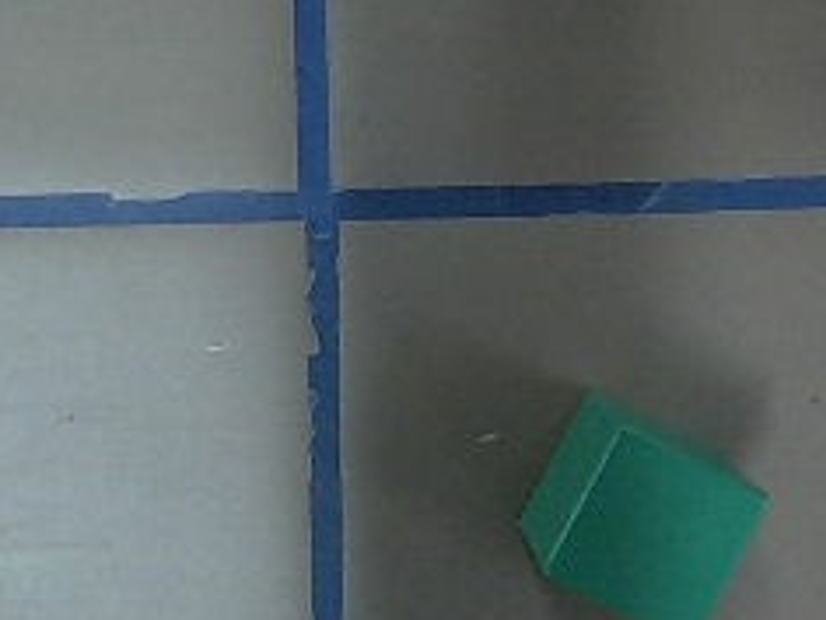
Query: Grasp planning: width of the green cube seen at (642, 523)? (in mm)
Result: 60 millimeters
